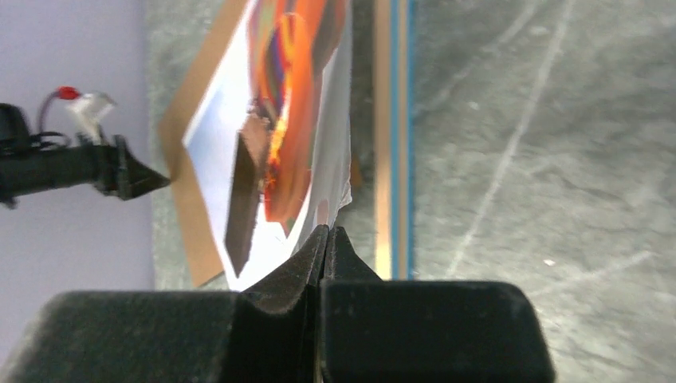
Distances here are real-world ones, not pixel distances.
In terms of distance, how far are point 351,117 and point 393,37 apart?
0.255 feet

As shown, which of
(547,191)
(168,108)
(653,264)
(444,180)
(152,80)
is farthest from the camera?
(152,80)

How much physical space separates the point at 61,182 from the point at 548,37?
59.5cm

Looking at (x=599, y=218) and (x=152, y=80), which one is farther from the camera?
(x=152, y=80)

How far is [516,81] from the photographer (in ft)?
0.695

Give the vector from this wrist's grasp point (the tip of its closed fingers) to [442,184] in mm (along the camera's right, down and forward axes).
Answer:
(77, -22, 101)

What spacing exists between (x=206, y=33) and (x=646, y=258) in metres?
0.528

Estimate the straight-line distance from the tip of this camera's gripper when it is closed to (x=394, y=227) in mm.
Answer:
122

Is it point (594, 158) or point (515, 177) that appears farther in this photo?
point (515, 177)

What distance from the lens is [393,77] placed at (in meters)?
0.255

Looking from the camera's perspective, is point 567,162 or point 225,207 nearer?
point 567,162

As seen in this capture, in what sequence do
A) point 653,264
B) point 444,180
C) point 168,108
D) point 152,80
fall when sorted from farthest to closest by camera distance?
1. point 152,80
2. point 168,108
3. point 444,180
4. point 653,264

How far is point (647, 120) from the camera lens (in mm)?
171

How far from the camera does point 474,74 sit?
0.229 meters

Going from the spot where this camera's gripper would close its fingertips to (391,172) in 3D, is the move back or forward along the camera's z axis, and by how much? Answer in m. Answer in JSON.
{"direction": "forward", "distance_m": 0.110}

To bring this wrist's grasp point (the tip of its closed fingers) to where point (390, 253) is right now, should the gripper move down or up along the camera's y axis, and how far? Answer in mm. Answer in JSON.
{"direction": "down", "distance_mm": 29}

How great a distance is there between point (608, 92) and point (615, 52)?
21 mm

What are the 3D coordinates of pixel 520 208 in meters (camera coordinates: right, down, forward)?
(0.110, 0.012, 0.214)

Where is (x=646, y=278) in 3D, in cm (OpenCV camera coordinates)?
(15.4, 4.5, 17.4)

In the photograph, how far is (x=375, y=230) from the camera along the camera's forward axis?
296 mm

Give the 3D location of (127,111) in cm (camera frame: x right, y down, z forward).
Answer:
(-42.6, -15.5, 67.5)

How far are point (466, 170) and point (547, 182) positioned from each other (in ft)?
0.165

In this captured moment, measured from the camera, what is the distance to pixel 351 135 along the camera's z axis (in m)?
0.309

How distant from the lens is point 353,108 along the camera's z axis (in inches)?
12.03

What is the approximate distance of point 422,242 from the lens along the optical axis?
264mm

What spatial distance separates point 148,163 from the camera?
697mm

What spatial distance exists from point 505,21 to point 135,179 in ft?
1.807
